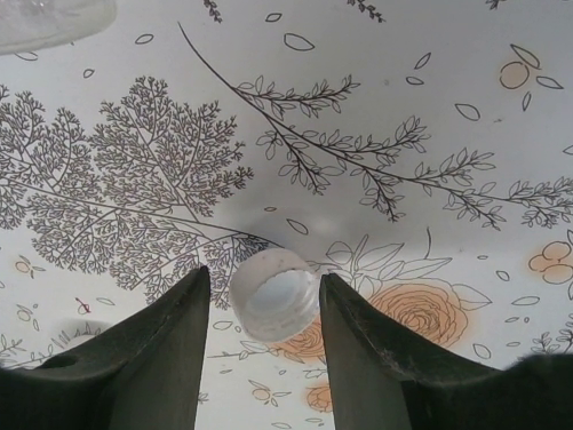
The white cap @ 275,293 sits 14.8 cm from the camera.
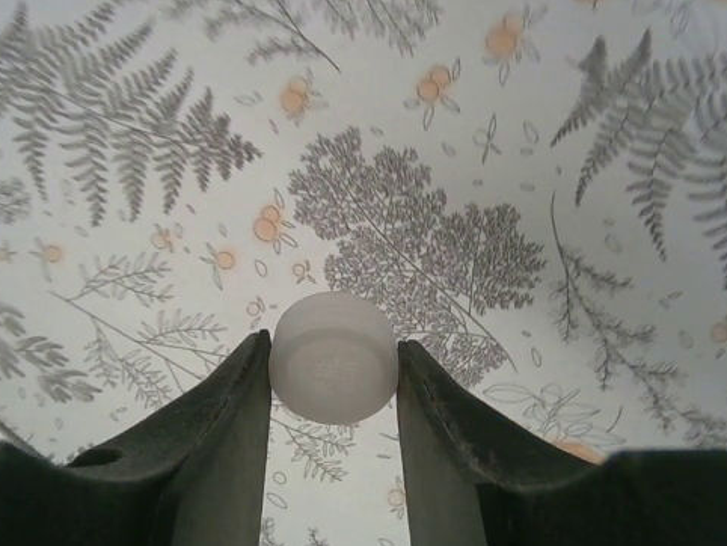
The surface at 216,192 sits 27.6 cm from the camera.
